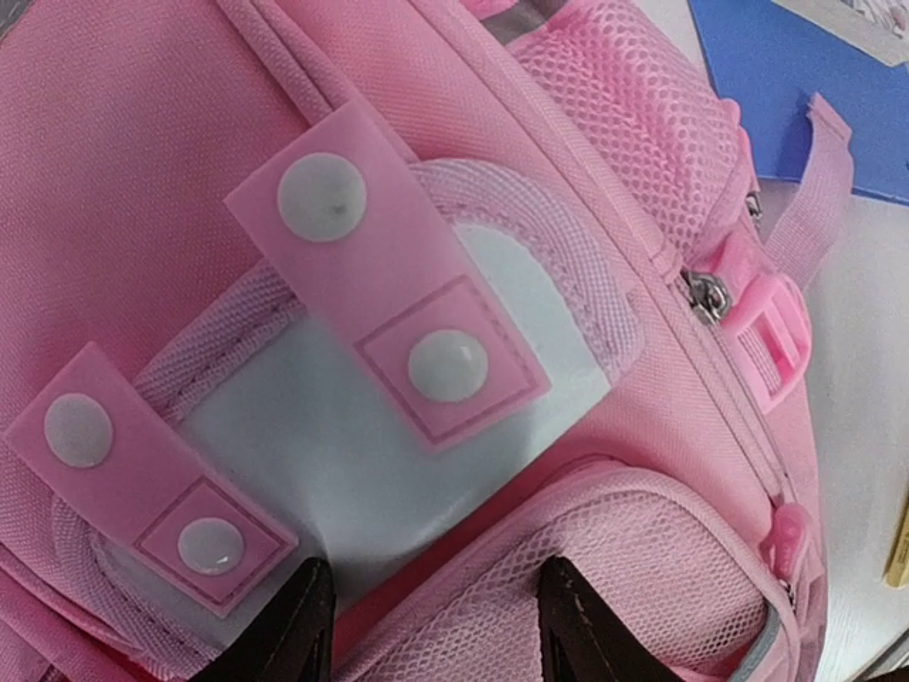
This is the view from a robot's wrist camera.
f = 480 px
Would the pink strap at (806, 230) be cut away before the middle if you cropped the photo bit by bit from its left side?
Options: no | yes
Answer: no
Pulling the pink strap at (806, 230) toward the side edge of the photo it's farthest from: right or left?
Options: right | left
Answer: left
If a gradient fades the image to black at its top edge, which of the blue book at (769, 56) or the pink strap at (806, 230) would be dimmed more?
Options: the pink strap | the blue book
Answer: the blue book
